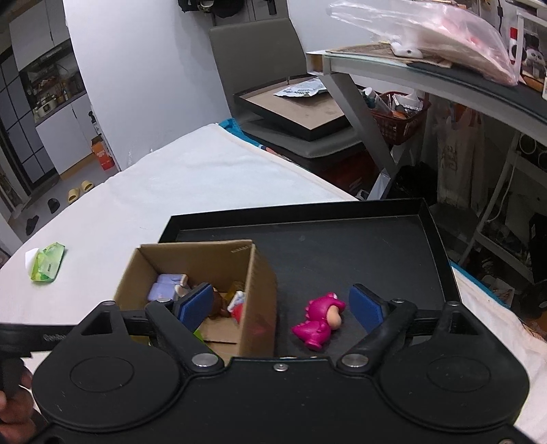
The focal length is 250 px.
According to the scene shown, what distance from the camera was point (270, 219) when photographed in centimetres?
37.4

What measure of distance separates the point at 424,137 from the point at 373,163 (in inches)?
7.65

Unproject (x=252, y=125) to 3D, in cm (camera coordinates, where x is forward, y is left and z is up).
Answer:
(75.4, 9.0, 31.2)

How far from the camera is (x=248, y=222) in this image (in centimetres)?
38.0

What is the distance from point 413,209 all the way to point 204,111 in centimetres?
155.1

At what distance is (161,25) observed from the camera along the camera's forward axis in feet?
3.361

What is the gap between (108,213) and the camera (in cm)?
49.3

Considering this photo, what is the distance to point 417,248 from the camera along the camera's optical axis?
0.306 metres

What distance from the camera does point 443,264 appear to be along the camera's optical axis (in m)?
0.262

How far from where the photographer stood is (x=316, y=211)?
0.356m

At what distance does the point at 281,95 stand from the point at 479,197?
25.53 inches

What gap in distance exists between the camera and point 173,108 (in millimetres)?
1376

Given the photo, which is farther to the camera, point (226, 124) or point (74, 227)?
point (226, 124)

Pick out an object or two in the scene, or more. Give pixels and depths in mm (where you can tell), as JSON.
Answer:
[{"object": "pink dinosaur toy", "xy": [318, 324], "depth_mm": 238}, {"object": "tray floor", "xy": [359, 253], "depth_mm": 319}, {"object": "glass desk", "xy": [427, 75]}, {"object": "grey chair", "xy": [260, 58], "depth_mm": 776}, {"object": "box", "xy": [256, 290], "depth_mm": 213}]

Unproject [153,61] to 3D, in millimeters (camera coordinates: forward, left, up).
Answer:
(1139, 759, 972)

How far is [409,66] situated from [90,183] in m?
2.124

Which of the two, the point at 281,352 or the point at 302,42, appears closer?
the point at 281,352

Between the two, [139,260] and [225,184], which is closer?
[139,260]
